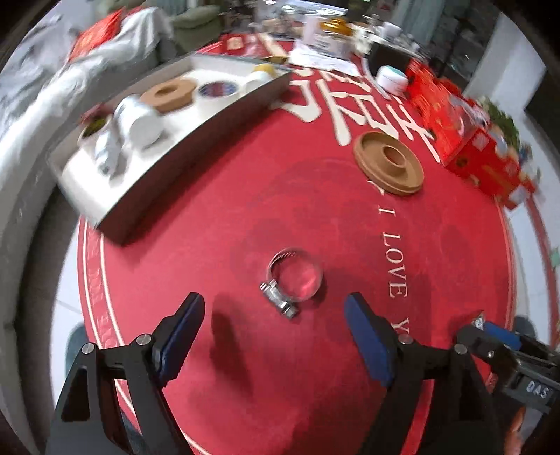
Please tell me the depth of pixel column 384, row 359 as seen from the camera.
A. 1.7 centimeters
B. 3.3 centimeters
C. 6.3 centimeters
C
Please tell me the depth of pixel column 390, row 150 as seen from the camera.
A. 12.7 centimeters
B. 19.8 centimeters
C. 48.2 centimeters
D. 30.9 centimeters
B
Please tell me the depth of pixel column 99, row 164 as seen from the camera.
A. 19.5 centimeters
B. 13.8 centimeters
B
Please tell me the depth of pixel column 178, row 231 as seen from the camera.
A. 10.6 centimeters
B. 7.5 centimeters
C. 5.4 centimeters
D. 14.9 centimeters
D
